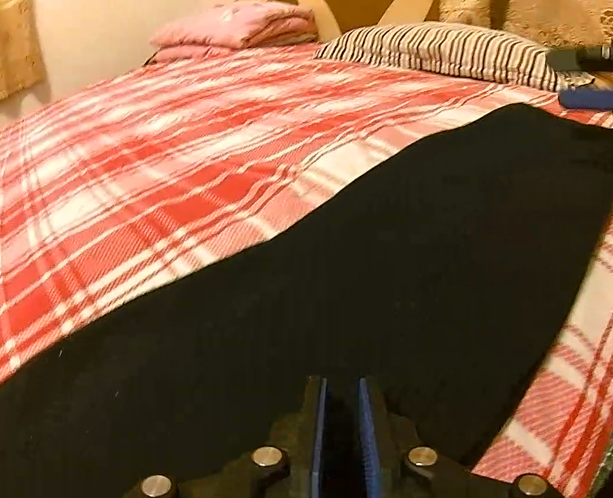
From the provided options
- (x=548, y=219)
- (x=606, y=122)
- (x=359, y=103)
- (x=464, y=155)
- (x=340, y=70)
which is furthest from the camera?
(x=340, y=70)

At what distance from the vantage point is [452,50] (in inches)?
24.55

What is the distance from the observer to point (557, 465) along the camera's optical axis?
0.308 feet

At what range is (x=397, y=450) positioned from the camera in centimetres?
7.2

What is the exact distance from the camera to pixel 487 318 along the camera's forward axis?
12.9 centimetres

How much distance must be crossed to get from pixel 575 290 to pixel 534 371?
50 millimetres

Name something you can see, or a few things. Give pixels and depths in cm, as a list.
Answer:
- red plaid bed (130, 192): 27.5 cm
- striped pillow (440, 48): 63.9 cm

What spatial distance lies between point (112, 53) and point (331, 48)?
1683mm

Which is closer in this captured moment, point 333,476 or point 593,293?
point 333,476

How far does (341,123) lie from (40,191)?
0.33m

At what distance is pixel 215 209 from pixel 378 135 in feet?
0.46

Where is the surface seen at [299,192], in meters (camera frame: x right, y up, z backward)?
(-0.005, 0.037, -0.233)

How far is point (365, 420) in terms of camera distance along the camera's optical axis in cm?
8.7

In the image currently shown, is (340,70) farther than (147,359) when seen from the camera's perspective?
Yes

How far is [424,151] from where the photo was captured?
0.676 ft

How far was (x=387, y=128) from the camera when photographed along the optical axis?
0.29 metres

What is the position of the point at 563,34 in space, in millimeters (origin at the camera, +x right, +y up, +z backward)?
(622, 576, -621)

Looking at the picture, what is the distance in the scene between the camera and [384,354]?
12.2 cm
